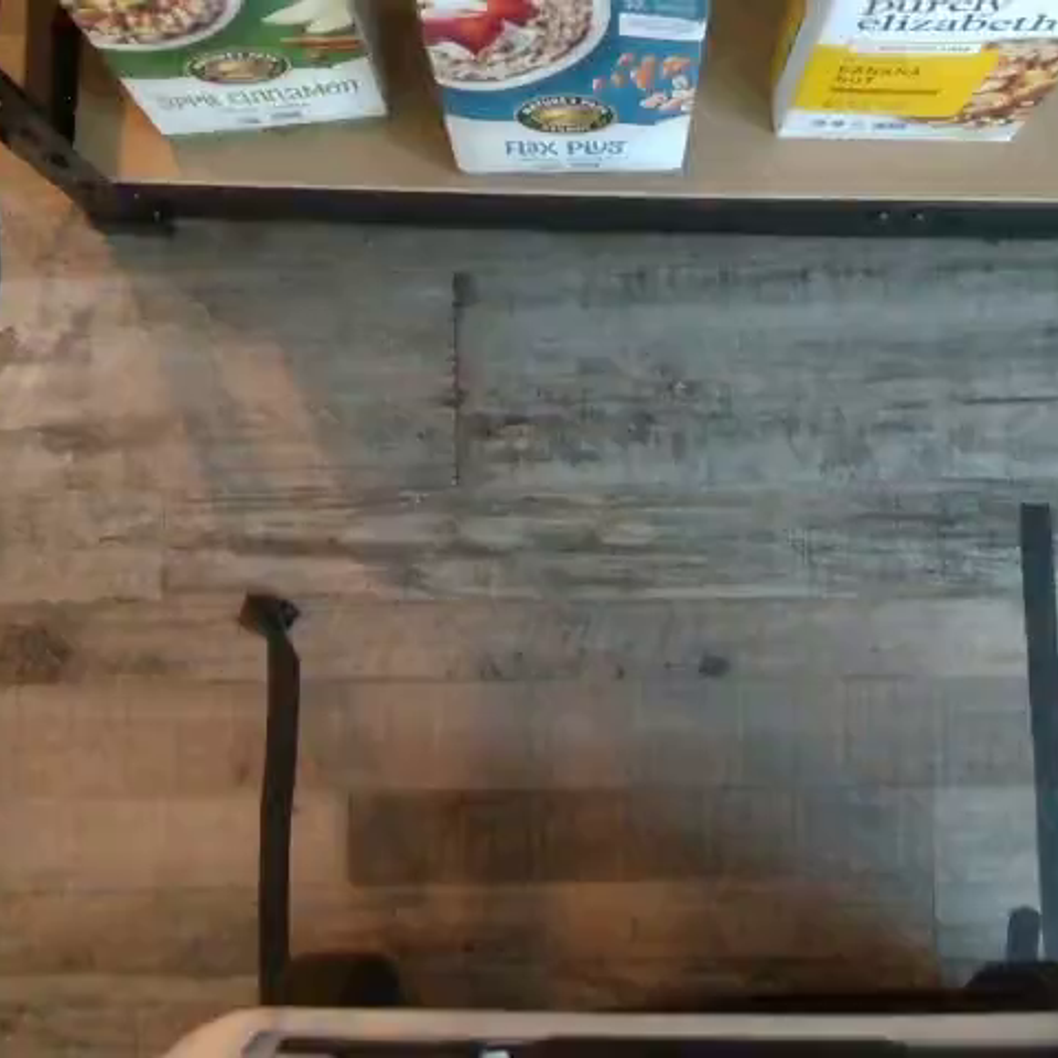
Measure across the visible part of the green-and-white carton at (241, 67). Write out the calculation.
True size: about 12.6 cm
Opposite edges: (111, 67), (375, 67)
Size in pixels = 375 - 111 = 264 px
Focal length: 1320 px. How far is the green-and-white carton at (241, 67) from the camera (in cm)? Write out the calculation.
Depth = focal length * true size / size in pixels = 1320 * 12.6 / 264 = 63.0 cm
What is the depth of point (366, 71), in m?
0.678
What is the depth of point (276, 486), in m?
0.810
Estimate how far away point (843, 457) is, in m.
0.808
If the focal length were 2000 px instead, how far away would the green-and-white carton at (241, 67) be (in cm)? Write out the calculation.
Depth = focal length * true size / size in pixels = 2000 * 12.6 / 264 = 95.5 cm
